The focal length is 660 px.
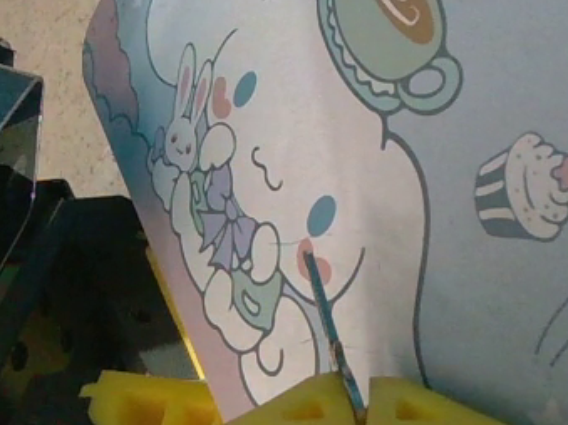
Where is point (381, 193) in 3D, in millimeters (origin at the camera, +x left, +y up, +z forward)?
(-16, 3, 105)

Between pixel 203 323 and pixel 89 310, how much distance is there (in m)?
0.056

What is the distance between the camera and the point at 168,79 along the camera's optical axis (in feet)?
0.514

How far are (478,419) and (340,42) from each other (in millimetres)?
66

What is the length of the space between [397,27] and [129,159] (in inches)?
3.40

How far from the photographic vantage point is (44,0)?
42.8 centimetres

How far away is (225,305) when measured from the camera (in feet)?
0.438

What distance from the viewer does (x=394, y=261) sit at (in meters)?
0.102

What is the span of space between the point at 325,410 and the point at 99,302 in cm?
11.6

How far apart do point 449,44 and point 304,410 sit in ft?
0.184

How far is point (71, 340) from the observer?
0.173 metres

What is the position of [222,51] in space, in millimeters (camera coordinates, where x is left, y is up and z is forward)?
(13, 35, 141)

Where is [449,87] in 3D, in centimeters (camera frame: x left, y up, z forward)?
(-2.5, 1.9, 9.5)

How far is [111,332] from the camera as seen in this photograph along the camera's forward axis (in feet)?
0.630

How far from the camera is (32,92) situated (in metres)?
0.133

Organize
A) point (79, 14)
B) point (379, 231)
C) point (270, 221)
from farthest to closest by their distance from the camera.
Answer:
point (79, 14)
point (270, 221)
point (379, 231)

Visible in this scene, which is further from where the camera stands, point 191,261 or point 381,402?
point 191,261

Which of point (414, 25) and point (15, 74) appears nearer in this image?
point (414, 25)

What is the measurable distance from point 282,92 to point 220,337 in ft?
0.164

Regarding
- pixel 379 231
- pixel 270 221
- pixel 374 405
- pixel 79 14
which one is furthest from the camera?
pixel 79 14

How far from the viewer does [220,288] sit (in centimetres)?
13.5

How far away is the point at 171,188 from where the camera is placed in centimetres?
15.0
